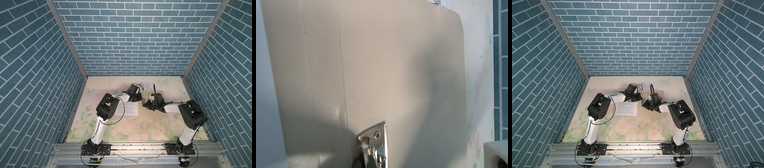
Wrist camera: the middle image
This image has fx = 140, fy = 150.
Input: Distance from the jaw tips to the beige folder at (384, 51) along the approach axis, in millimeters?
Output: About 49 mm, forward only.
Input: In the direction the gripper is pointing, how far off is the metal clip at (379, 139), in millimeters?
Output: Looks like 21 mm.
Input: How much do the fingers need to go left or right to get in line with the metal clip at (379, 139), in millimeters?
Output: Looks like 15 mm to the right.
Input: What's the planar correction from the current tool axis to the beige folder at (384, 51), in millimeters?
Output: 19 mm to the right and 55 mm up, then it's aligned.
